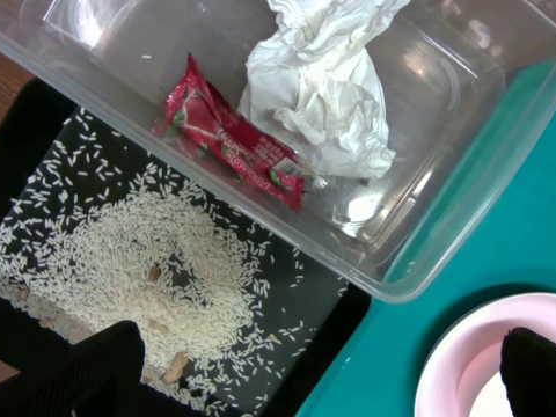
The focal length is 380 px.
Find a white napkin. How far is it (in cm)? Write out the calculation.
Pixel: (312, 99)
Opposite edges: (248, 77), (381, 89)
Size in the image = sqrt((381 - 248)^2 + (89 - 77)^2) = 134 px
Physical size ≈ 9.2 cm
Depth = focal length * physical size / size in the image = 380 * 9.2 / 134 = 26.1 cm
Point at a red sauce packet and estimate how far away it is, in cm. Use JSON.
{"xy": [200, 114], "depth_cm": 25.6}
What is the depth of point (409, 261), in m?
0.245
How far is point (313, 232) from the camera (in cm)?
26.7
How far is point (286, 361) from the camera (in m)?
0.304
